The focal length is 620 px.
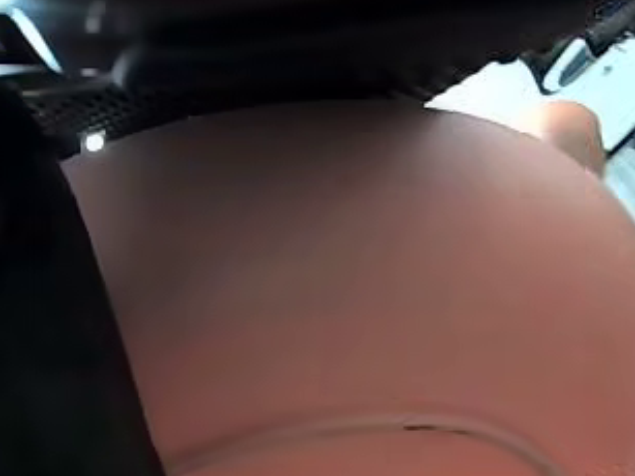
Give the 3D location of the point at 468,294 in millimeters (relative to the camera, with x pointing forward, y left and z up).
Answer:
(92, -20, -8)

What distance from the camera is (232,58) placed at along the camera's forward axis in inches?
2.41

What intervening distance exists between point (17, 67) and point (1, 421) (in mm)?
35

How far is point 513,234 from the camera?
9.5cm

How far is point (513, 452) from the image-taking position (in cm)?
10.3

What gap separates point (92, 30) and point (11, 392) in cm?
3.2

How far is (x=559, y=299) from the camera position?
0.328 feet

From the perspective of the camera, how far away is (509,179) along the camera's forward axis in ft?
0.314

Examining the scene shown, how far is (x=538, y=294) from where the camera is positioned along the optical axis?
97 mm

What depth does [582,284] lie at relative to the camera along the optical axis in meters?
0.103

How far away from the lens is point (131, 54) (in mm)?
57

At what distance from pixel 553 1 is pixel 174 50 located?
3.3cm

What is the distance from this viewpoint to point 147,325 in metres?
0.075

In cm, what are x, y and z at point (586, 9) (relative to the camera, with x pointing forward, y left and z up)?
(6.6, -2.4, 2.1)

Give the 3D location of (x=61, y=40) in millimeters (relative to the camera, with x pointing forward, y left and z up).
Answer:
(55, 23, 18)
